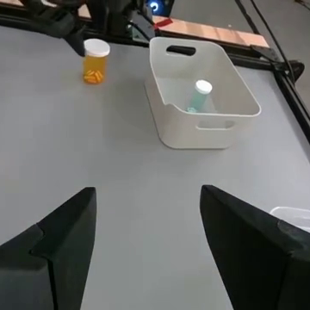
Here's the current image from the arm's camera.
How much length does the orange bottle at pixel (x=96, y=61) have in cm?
approx. 7.5 centimeters
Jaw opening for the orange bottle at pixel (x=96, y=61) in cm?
approx. 3.8 centimeters
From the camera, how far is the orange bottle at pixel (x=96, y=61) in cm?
approx. 46.8 centimeters
